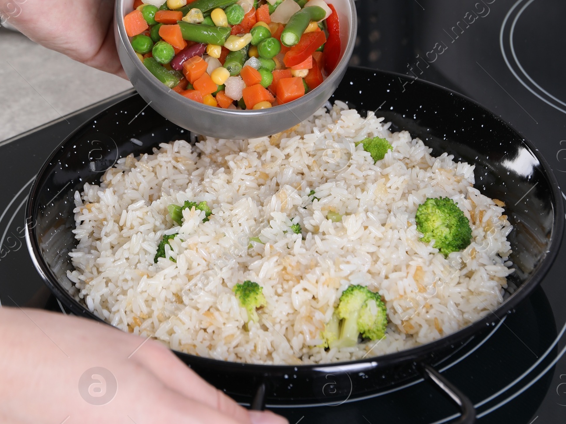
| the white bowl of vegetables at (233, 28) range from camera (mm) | 821 |
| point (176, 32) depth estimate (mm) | 797 |
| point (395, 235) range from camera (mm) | 748 |
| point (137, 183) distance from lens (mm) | 793 |
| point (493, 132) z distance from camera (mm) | 787 |
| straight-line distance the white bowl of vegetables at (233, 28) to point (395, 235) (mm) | 144 |
